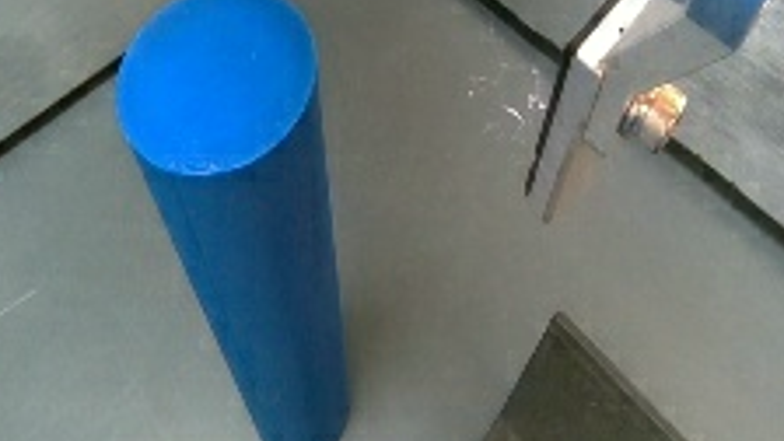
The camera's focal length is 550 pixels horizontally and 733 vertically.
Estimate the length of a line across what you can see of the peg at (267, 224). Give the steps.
Real size ≈ 3.9 cm
Opposite edges: (170, 234), (331, 218)
Size in pixels = √((331 - 170)² + (234 - 218)²) = 162 px
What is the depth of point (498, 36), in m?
0.333
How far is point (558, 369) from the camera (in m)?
0.208
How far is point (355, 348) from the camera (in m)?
0.241
